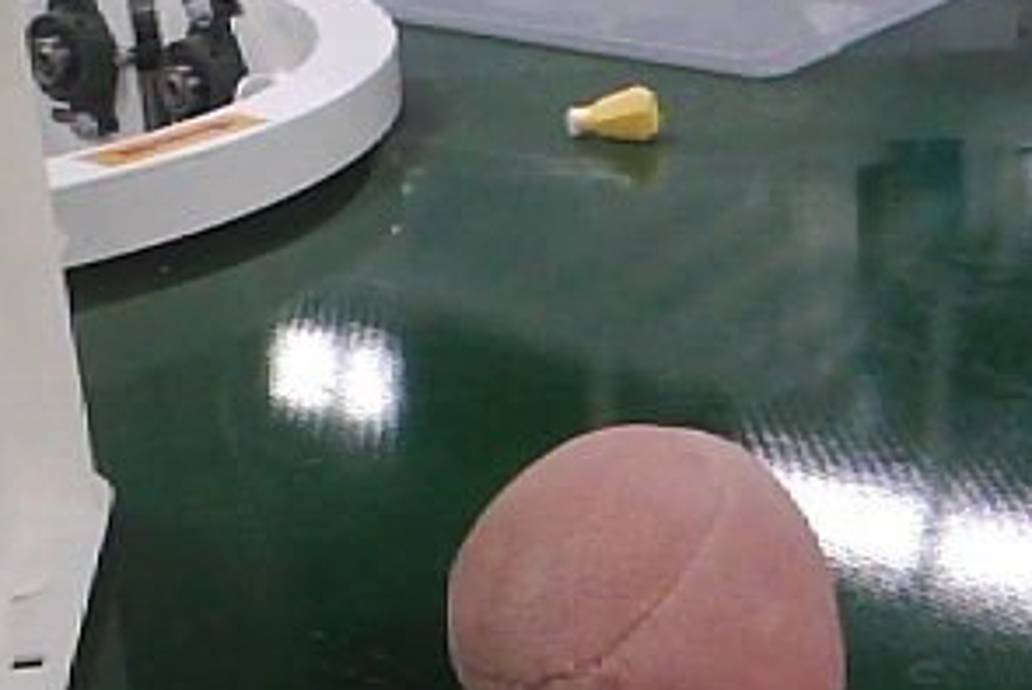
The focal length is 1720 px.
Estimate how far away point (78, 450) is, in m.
0.463
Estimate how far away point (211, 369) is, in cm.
59.0
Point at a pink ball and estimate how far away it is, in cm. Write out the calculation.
Location: (645, 614)
Endpoints: (453, 656), (831, 566)
Apparent size = sqrt((831 - 453)**2 + (656 - 566)**2) = 389 px
Actual size ~ 7.7 cm
Depth = focal length * actual size / apparent size = 1720 * 7.7 / 389 = 34.0 cm
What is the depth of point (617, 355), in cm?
58.8
